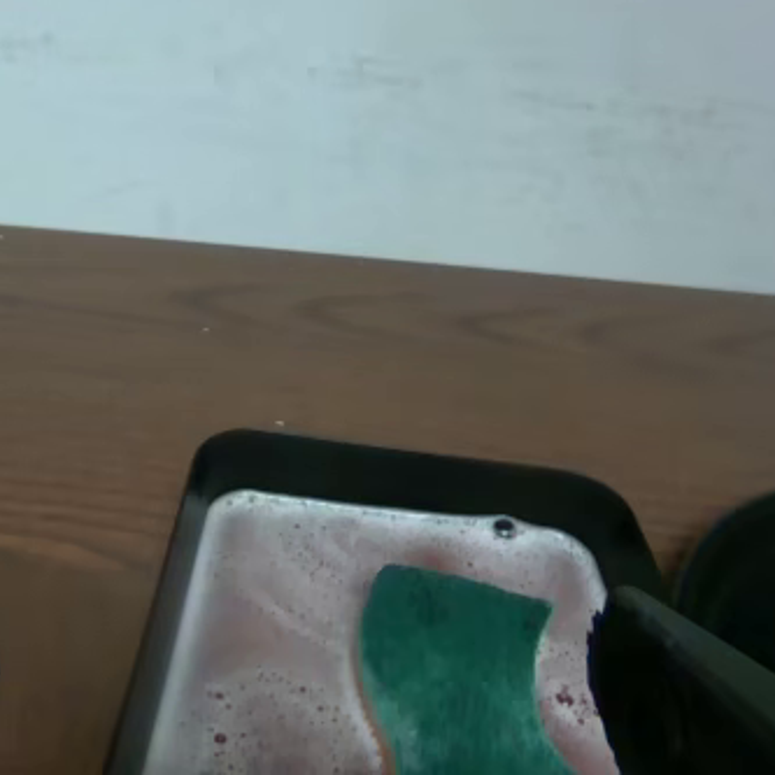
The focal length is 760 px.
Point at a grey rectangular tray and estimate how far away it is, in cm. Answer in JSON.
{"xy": [240, 485], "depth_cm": 34.6}
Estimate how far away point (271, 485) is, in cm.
34.6
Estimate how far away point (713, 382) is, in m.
0.510
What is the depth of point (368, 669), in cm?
26.0
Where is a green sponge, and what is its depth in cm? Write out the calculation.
Pixel: (461, 659)
Endpoints: (364, 670), (534, 670)
Apparent size = 534 - 364 = 170 px
Actual size ≈ 5.8 cm
Distance = focal length × actual size / apparent size = 760 × 5.8 / 170 = 25.9 cm
